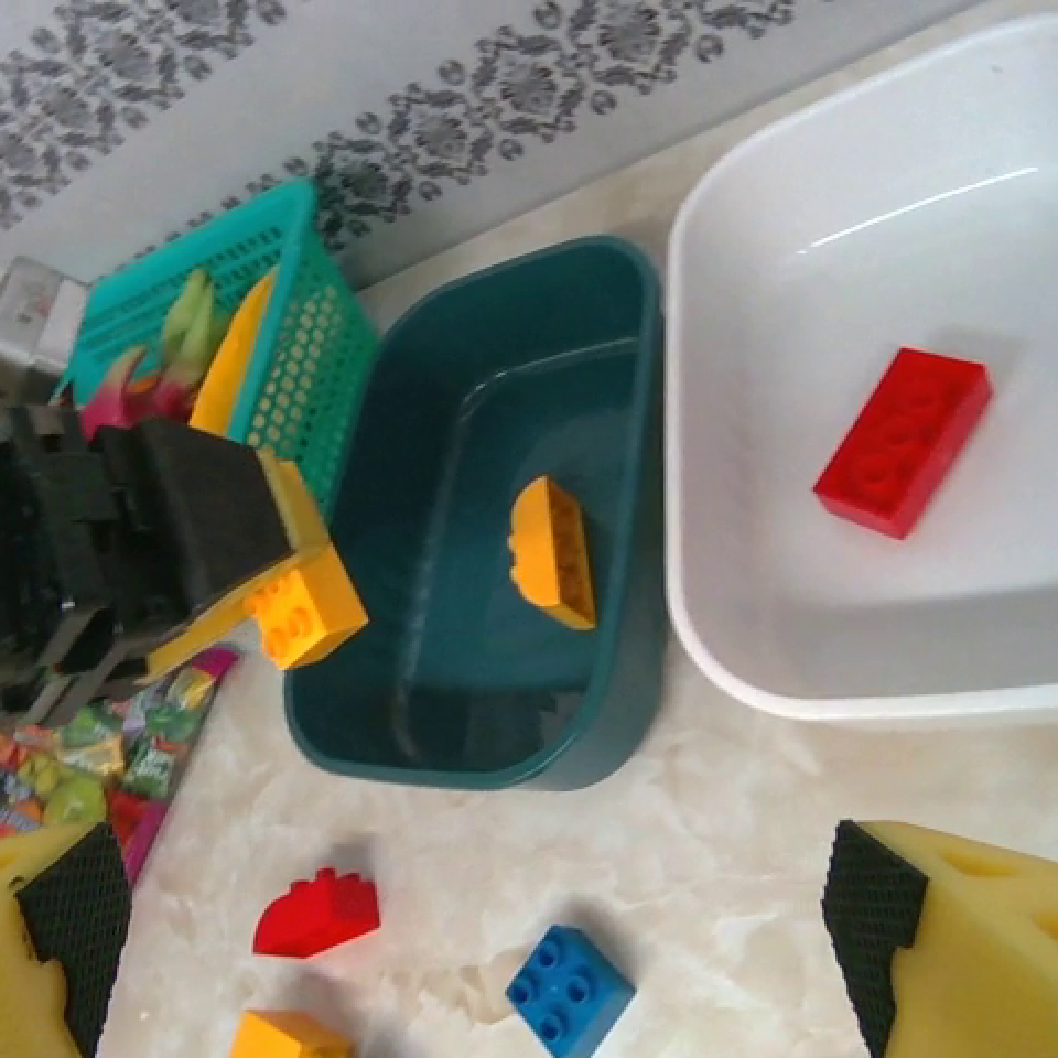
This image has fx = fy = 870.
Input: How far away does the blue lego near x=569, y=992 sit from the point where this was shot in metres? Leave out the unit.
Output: 0.297
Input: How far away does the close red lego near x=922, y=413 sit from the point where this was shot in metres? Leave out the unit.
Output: 0.303
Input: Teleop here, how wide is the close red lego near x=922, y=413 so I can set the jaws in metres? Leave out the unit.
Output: 0.036
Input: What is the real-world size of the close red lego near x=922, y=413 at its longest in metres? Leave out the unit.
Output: 0.066
